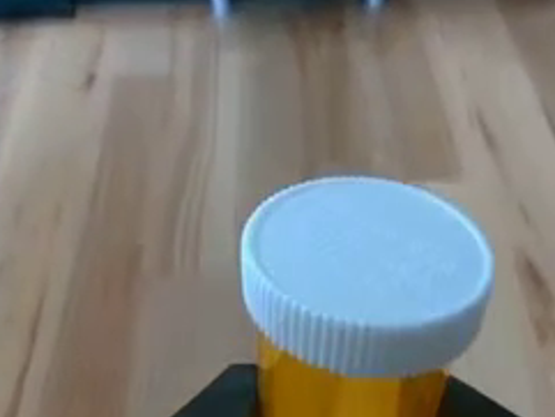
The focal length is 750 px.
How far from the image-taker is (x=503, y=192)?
38.4 cm

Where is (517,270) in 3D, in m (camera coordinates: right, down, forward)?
(0.111, 0.029, 0.346)

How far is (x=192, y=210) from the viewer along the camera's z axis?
38.5 cm

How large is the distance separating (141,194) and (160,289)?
0.068m

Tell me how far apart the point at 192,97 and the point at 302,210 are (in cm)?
38.0

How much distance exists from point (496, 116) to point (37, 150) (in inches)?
10.26

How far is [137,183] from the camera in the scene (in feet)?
1.320

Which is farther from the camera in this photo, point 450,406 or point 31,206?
point 31,206

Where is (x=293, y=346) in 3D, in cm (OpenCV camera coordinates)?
(0.2, 1.4, 7.7)

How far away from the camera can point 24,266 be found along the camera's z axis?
362 mm

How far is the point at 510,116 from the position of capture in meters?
0.429

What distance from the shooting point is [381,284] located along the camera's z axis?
0.251 ft

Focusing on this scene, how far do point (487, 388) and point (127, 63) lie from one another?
1.015ft

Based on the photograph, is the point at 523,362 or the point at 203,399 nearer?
the point at 203,399

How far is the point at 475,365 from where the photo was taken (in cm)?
30.8

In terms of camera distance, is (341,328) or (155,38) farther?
(155,38)

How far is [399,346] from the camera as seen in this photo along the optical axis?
2.90 inches

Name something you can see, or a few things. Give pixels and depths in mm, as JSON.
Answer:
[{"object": "orange bottle", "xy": [348, 406], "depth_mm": 80}]
